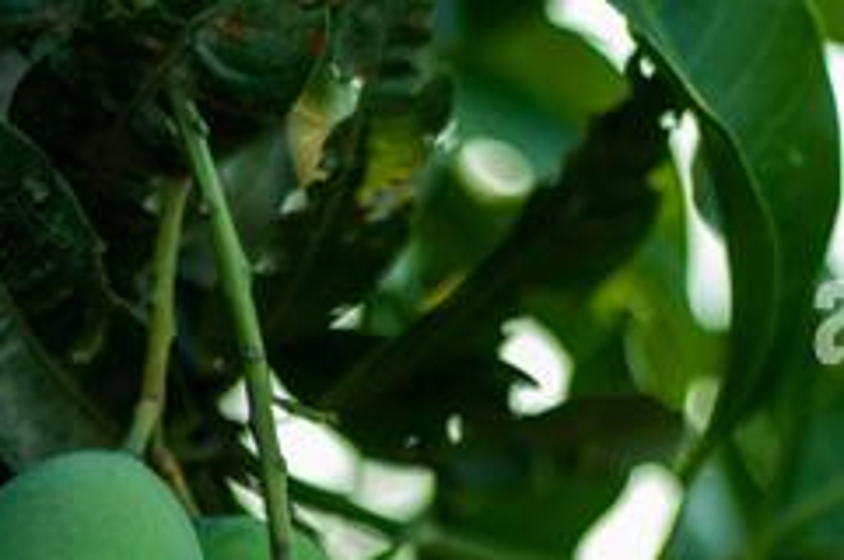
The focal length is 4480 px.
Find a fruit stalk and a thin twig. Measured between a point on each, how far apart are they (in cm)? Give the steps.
Fruit stalk: pixel (250, 369), depth: about 92.8 cm
Thin twig: pixel (159, 320), depth: about 98.2 cm
Offset in the image plane: about 2.6 cm
Depth offset = 98.2 - 92.8 = 5.4 cm
Straight-line distance = sqrt(offset in the image plane^2 + depth offset^2) = sqrt(2.6^2 + 5.4^2) = 6.0 cm
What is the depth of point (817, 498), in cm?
136.1
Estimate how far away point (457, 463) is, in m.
1.158
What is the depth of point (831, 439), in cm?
137.7
